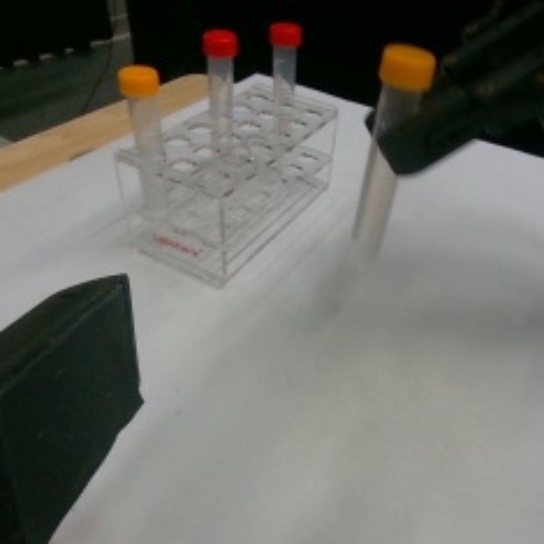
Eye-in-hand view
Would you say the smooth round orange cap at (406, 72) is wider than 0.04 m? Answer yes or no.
No
